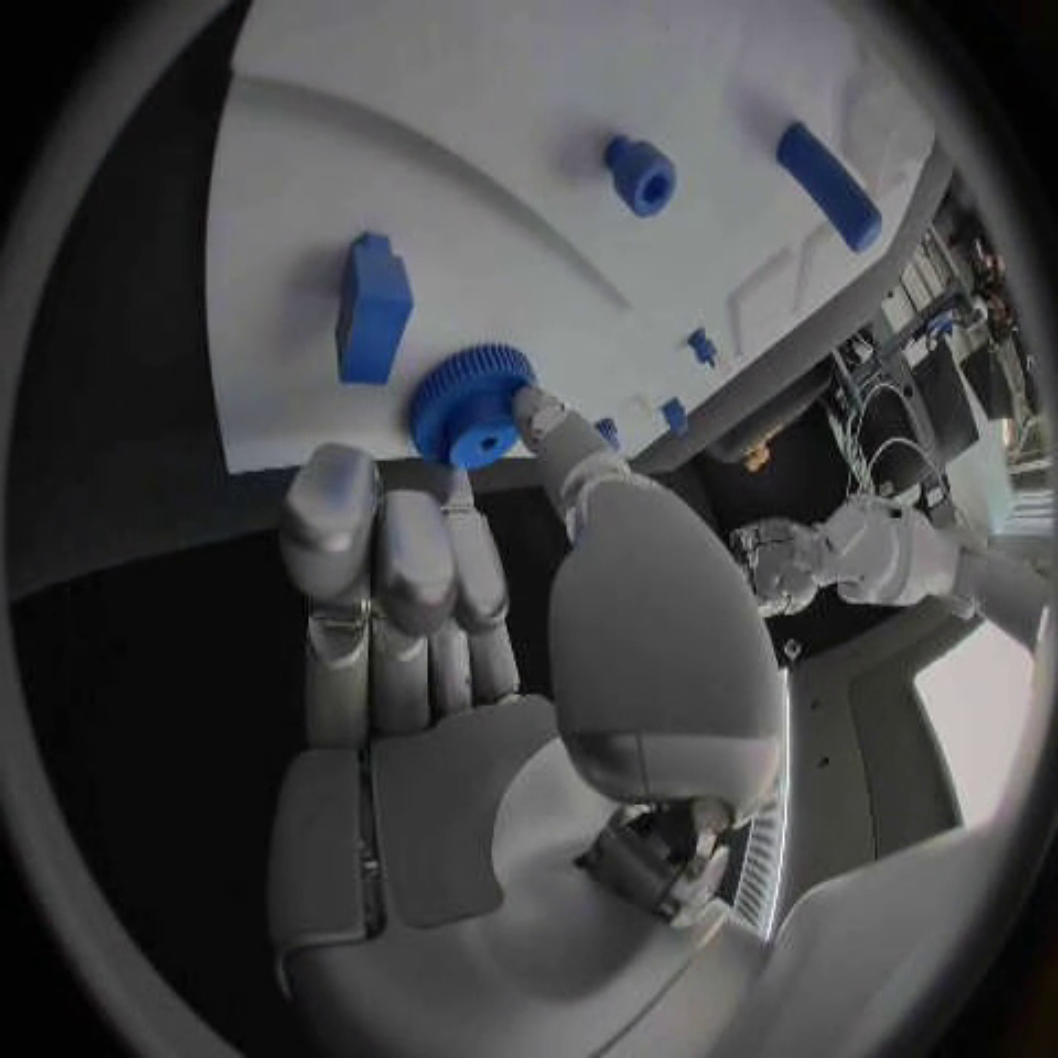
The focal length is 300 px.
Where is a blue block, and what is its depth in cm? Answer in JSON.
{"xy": [371, 309], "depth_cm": 4.9}
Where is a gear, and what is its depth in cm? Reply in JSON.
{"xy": [466, 406], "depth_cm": 12.0}
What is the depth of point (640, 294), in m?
0.102
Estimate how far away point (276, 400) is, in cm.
7.7
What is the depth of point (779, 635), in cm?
184.0
